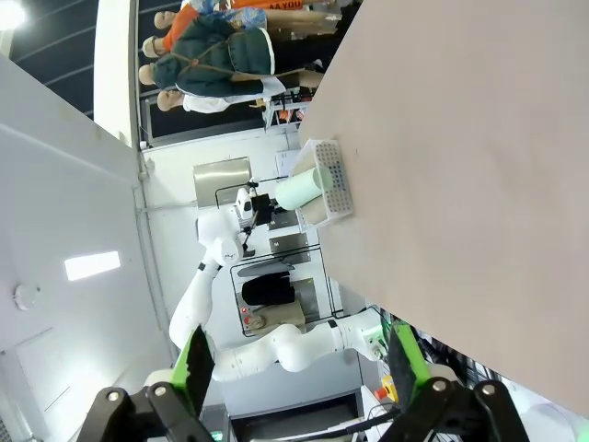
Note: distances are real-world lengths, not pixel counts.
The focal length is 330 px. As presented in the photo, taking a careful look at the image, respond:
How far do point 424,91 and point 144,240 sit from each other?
4099 millimetres

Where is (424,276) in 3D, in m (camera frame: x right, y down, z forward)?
(0.210, 0.072, 0.517)

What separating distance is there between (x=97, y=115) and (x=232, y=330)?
3307 mm

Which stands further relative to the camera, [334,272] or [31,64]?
[31,64]

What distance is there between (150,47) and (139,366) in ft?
9.69

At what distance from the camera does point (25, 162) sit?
174.1cm

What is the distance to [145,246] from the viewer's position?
392.4cm

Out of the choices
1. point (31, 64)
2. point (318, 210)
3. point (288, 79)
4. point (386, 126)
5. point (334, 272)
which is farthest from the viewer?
point (31, 64)

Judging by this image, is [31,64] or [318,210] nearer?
[318,210]

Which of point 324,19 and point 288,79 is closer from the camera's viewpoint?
point 324,19

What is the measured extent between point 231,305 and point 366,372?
1937 millimetres

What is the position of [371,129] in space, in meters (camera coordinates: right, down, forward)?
(0.143, -0.197, 0.608)

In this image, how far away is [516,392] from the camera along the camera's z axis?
0.47 metres

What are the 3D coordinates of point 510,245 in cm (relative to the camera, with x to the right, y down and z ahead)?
(23.0, 1.4, 30.9)

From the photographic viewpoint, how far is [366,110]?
1.990 feet

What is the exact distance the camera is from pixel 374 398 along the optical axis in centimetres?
122.4

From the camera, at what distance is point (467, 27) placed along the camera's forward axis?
28.2 centimetres

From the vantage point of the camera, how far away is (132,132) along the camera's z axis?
148.92 inches

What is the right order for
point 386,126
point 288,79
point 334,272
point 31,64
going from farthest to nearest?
point 31,64, point 288,79, point 334,272, point 386,126

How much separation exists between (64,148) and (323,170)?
8.544ft

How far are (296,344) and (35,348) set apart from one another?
67.40 inches

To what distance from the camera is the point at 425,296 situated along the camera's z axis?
0.53 meters

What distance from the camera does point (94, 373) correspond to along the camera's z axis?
2.15m
